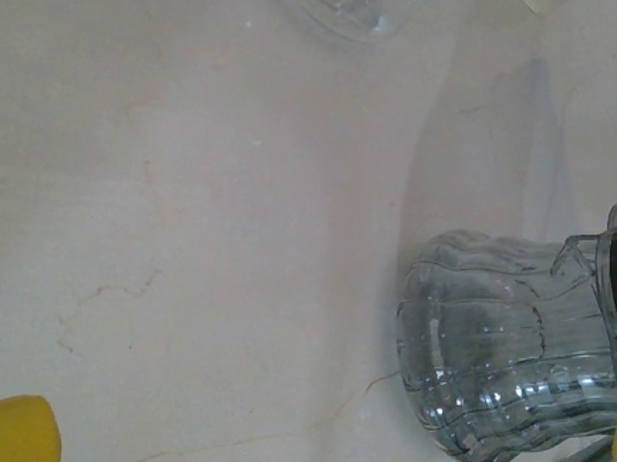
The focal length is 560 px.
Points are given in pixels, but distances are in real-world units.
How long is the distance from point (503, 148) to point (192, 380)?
0.281 meters

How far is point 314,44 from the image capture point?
25.5cm

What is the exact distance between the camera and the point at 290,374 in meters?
0.207

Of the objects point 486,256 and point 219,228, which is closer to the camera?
point 219,228

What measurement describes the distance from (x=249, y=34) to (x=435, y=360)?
0.153m

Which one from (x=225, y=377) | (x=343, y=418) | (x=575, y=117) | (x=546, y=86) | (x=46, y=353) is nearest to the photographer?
(x=46, y=353)

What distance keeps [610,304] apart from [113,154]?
16.9cm

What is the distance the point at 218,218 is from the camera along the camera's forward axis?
19.8 cm

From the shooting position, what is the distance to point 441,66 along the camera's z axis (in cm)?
33.7

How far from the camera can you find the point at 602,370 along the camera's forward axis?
18.4 cm

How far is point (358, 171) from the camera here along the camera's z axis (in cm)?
26.0

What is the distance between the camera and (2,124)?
0.504 feet

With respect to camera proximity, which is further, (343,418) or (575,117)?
(575,117)

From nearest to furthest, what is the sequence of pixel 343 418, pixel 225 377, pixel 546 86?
pixel 225 377, pixel 343 418, pixel 546 86

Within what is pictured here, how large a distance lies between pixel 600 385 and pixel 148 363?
147 mm

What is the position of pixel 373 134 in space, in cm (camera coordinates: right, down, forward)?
(3.2, -4.8, 27.3)

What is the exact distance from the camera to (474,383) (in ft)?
0.710

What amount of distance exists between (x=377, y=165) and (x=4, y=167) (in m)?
0.166

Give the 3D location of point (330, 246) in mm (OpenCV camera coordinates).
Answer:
(9, 6, 236)

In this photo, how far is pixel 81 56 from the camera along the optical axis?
0.570 ft

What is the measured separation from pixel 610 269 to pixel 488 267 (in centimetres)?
5.5

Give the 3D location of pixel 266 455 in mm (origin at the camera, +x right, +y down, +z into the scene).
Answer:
(-14, 77, 193)

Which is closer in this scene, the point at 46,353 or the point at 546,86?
the point at 46,353
